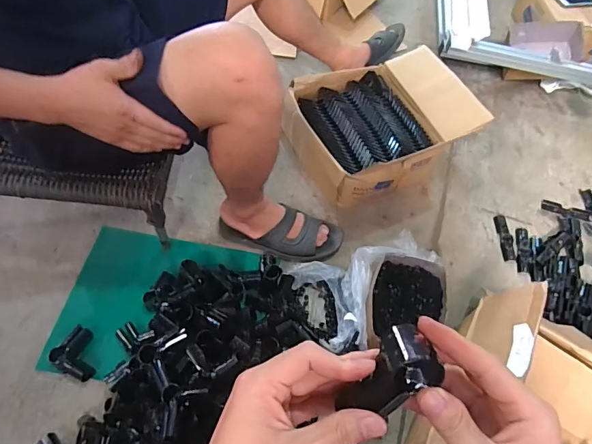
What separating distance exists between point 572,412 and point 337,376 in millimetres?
691

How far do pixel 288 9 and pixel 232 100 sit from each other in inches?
22.91

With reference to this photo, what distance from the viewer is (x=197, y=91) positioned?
1.824 feet

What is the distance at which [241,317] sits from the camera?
79.5 centimetres

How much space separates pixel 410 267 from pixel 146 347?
54.4 cm

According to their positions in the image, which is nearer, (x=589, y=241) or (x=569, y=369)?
(x=569, y=369)

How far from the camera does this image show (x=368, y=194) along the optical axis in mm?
1055

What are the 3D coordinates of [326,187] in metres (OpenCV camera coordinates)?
(0.073, -0.082, 1.024)

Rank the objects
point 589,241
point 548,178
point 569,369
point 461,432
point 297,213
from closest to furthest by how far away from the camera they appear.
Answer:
point 461,432
point 569,369
point 297,213
point 589,241
point 548,178

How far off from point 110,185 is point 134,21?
11.54 inches

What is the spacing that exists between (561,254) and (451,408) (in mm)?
933

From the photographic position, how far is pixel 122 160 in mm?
737

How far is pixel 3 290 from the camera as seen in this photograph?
2.788ft

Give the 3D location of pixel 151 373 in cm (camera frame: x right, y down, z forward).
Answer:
(-23.5, 24.7, 68.8)

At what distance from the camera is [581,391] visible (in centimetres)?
74.0

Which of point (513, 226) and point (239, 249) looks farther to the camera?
point (513, 226)

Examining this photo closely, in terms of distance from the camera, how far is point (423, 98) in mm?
1104

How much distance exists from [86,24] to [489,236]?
3.177ft

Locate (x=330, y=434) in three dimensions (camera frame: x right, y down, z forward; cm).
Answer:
(2.2, 13.6, 26.8)

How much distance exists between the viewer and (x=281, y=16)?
1023 mm

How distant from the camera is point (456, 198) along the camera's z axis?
1113 millimetres

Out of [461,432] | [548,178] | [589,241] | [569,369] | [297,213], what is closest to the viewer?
[461,432]

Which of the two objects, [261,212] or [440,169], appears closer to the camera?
[261,212]
